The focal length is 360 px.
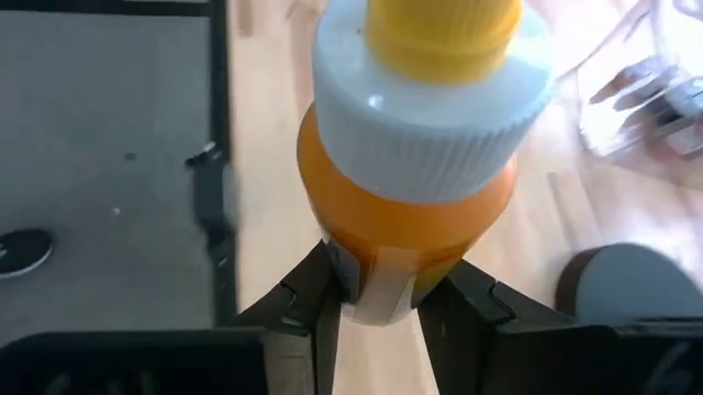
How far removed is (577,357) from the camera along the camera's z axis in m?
0.043

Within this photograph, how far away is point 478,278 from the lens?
0.079m

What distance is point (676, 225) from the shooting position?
390 mm

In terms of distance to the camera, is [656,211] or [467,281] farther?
[656,211]

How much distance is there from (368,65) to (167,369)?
1.49 inches

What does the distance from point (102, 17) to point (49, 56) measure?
0.745 feet

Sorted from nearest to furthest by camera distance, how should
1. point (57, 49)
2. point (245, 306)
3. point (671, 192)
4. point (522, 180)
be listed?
1. point (245, 306)
2. point (522, 180)
3. point (671, 192)
4. point (57, 49)

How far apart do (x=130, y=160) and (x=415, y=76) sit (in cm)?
126.7

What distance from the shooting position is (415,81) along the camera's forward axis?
3.8 cm

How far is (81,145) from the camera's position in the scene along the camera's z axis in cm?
110.0

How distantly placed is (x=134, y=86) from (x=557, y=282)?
1341 millimetres

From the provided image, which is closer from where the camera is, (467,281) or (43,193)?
(467,281)

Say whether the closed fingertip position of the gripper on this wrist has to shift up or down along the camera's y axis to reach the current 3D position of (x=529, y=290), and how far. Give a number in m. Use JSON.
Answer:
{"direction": "down", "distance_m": 0.071}

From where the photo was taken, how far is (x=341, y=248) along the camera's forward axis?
0.063 m

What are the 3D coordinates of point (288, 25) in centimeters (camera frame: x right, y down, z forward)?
(-6.6, -18.1, 38.2)

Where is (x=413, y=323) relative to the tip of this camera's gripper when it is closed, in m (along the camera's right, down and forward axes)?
(0.043, 0.091, 0.193)

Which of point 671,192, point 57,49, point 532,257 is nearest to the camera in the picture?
point 532,257

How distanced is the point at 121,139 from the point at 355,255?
4.260 ft

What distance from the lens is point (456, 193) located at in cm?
4.8

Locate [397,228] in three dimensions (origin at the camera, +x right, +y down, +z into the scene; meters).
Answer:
(0.007, 0.005, 0.052)

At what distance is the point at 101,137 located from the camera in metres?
1.118

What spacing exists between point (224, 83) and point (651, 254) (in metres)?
0.442

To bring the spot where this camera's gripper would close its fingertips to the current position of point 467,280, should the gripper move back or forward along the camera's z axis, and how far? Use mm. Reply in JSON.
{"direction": "back", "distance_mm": 31}

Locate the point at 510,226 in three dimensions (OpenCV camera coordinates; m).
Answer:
(0.158, 0.032, 0.351)

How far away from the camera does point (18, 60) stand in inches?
45.74

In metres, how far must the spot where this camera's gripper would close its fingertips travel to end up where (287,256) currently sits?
0.205

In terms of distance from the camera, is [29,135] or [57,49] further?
[57,49]
